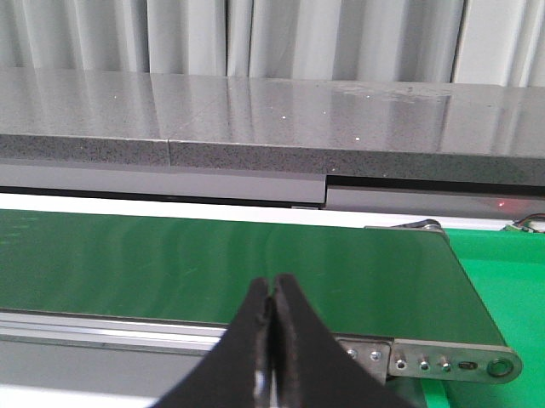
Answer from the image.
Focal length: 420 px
Q: In 3D, how far are the fingertips from the bolted metal end bracket near column 451, row 361? Report lengths in cm. Number only.
A: 20.8
Q: Current distance from fingertips to the belt near column 214, row 256? Report lengths in cm. Number only.
A: 25.2
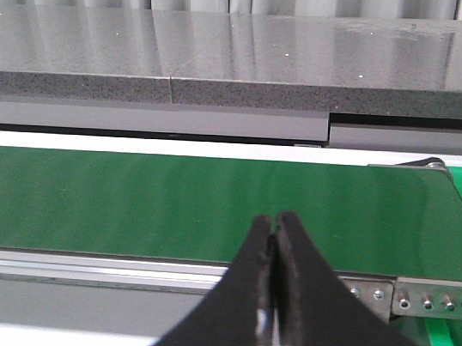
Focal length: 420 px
Q: In 3D, how far are the fingertips from the belt near column 215, row 202? Report lengths in cm. Number only.
A: 24.2
